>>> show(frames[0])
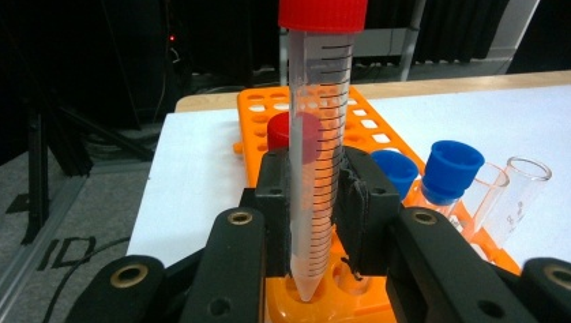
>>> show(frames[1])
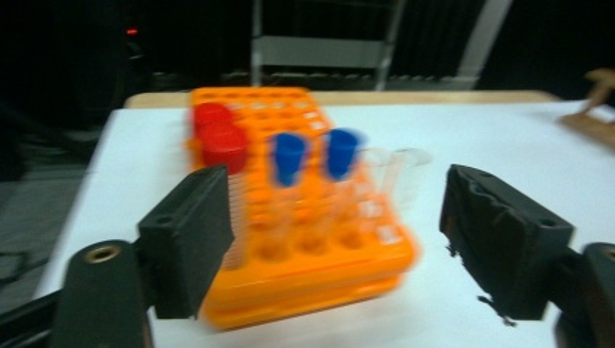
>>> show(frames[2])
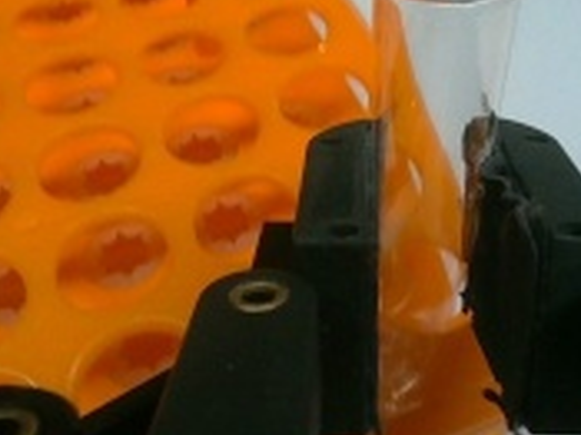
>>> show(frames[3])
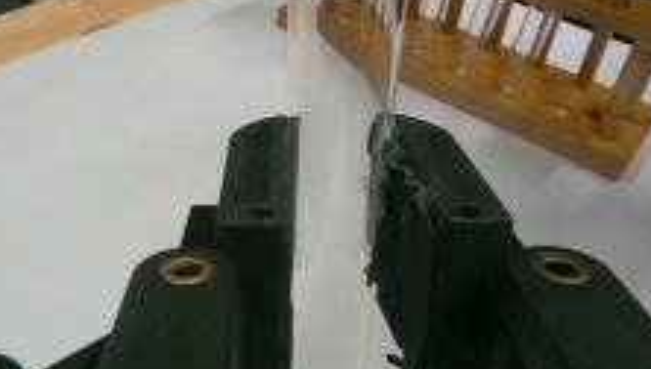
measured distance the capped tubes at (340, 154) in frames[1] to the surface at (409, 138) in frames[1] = 29 centimetres.
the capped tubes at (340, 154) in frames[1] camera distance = 13 centimetres.
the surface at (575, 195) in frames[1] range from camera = 33 centimetres.
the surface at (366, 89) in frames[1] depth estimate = 219 centimetres.
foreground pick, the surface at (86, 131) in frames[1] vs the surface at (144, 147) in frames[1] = The surface at (144, 147) in frames[1].
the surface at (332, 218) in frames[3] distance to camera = 9 centimetres.
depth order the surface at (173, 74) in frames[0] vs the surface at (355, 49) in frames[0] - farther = The surface at (355, 49) in frames[0].
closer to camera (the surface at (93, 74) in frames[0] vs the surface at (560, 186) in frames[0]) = The surface at (560, 186) in frames[0].
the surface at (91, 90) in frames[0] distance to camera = 120 centimetres.
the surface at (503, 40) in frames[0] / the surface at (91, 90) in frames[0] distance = 283 centimetres.
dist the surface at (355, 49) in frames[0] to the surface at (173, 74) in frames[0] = 102 centimetres.
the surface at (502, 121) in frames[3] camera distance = 38 centimetres.
